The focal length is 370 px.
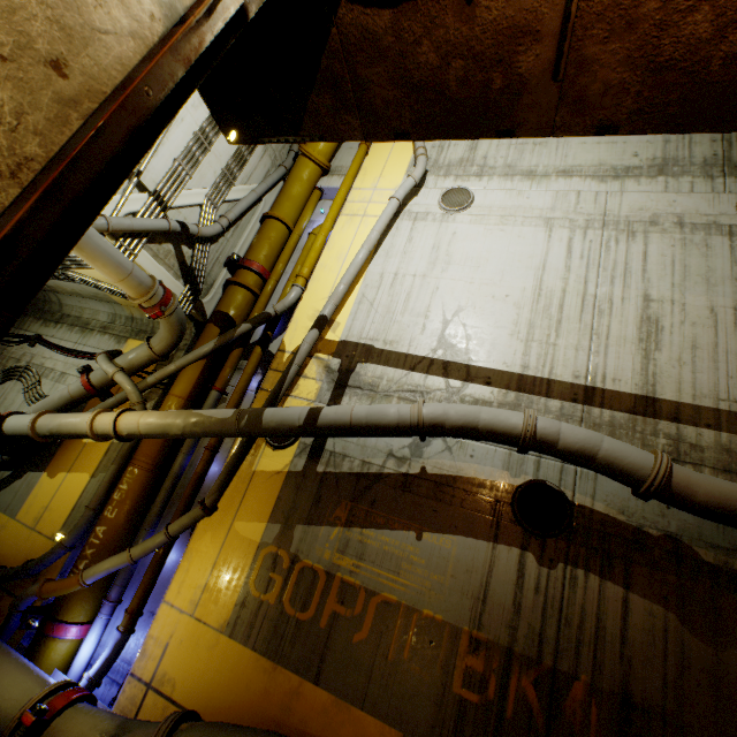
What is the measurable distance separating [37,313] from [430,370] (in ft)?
38.1

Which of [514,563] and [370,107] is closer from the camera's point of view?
[370,107]

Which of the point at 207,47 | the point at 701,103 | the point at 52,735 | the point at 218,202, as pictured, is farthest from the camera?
the point at 218,202

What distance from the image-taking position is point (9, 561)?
7383 mm

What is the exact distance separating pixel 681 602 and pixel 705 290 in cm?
504

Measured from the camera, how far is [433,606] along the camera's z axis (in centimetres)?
537

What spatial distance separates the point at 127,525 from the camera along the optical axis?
278 inches

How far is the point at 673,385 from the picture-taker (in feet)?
19.3

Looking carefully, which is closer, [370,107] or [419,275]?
[370,107]

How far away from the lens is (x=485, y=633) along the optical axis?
5.09 m

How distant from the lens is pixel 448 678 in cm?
497

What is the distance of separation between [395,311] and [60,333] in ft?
30.7

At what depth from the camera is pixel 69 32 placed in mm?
998

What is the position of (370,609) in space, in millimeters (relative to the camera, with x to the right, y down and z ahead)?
(26, 3626, 5539)

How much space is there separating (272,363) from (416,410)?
383 centimetres

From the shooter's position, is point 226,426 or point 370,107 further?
point 226,426

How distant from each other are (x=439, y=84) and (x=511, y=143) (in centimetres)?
696

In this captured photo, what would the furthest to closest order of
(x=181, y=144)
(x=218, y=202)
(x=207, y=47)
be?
(x=218, y=202)
(x=181, y=144)
(x=207, y=47)

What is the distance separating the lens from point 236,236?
9484 mm

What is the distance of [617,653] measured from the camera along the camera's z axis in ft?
15.4

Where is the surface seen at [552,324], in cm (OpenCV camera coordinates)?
(341, -82, 683)

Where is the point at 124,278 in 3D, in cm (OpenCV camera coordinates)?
(-428, -159, 648)

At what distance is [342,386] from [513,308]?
366 centimetres
